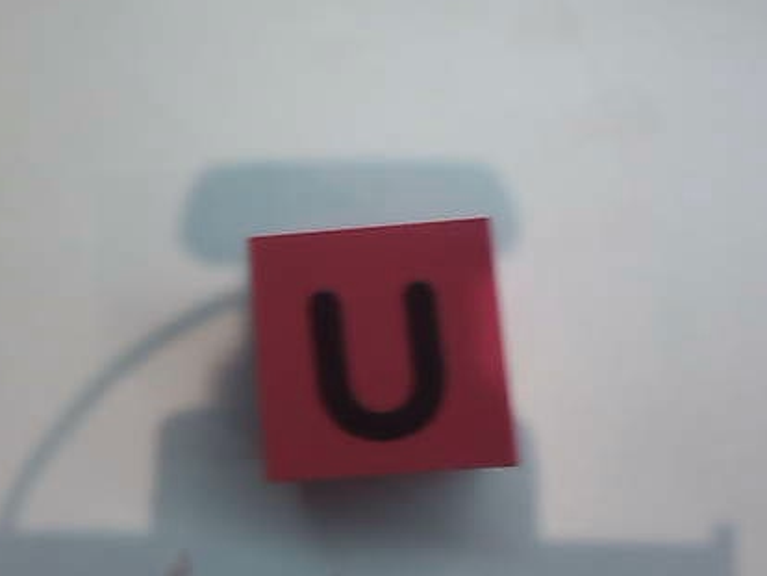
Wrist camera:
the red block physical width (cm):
4.9
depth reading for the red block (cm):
17.2
